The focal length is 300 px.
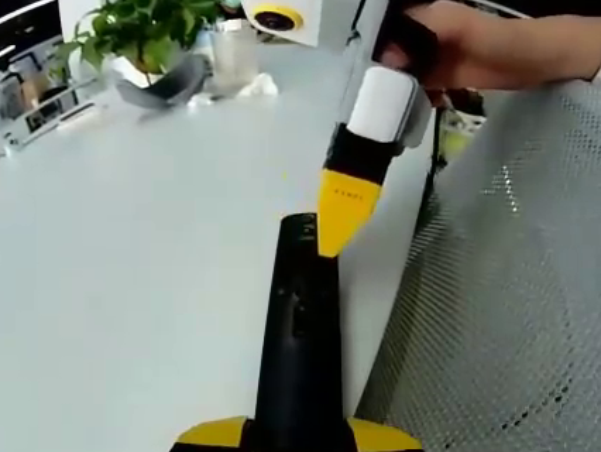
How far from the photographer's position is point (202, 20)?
0.472 metres

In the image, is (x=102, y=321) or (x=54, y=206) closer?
(x=102, y=321)

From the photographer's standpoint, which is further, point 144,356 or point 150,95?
point 150,95

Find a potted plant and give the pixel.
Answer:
[153, 13]

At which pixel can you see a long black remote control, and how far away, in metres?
(294, 317), 0.138 metres

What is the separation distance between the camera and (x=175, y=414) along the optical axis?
11.5 centimetres

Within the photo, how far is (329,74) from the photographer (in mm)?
614

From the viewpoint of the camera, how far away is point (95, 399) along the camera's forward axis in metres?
0.116

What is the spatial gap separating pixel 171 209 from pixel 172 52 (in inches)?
16.72

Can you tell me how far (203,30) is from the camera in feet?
1.604

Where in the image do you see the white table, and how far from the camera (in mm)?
(89, 274), 187 mm

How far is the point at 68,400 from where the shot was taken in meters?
0.112

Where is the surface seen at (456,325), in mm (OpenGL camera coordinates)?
(86, -52, -141)

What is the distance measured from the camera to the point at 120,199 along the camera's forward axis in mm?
261

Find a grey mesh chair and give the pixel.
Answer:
[569, 302]

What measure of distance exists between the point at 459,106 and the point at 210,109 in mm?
899

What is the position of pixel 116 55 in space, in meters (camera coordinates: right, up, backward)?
(-0.370, 0.364, -0.453)

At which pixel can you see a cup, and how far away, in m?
[234,52], 0.467 m

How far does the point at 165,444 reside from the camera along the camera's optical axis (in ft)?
0.335

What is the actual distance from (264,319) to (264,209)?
0.100 metres

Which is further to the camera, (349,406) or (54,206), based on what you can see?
(54,206)

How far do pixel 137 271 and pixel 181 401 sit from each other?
104 mm
